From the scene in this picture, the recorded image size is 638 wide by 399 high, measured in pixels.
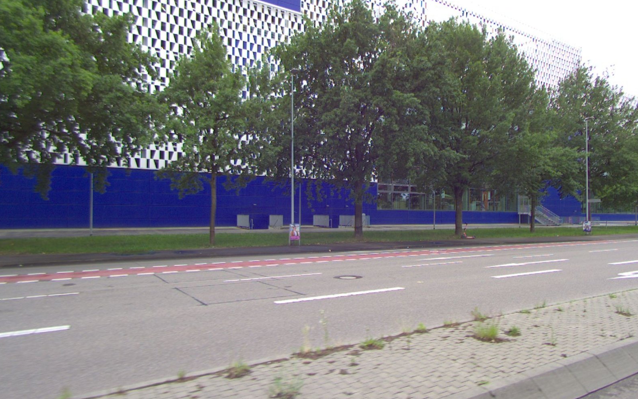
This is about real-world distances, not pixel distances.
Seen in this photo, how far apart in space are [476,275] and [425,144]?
15490 millimetres

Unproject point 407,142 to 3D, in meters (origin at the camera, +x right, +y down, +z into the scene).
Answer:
(5.14, -3.17, 22.89)

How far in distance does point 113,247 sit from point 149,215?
49.2 ft

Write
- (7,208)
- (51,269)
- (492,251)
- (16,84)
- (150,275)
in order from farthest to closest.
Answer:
(7,208), (492,251), (16,84), (51,269), (150,275)

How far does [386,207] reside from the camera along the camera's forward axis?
152 feet

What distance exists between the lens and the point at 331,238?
25.5 metres

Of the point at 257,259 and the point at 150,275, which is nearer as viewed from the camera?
the point at 150,275

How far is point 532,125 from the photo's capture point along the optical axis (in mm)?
29207

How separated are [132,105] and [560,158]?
34.8 meters

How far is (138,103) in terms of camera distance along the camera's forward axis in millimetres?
18079

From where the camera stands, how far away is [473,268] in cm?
1110

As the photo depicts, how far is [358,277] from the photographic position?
31.5 feet

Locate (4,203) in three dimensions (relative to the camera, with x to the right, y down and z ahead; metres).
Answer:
(-22.54, 0.30, 29.33)

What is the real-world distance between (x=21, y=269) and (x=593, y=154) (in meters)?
44.8

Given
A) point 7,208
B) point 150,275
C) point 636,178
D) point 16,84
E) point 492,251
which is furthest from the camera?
point 636,178

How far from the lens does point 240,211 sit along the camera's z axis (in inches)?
1425

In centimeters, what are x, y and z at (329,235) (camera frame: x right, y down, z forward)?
(75, 233, 2632)

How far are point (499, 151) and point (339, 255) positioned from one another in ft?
66.0

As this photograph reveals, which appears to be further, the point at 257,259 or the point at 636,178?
the point at 636,178

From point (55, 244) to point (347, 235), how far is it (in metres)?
16.4

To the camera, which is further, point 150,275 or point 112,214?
point 112,214

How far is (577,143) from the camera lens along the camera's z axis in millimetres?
40072

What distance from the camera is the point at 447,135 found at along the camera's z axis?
27.1 metres
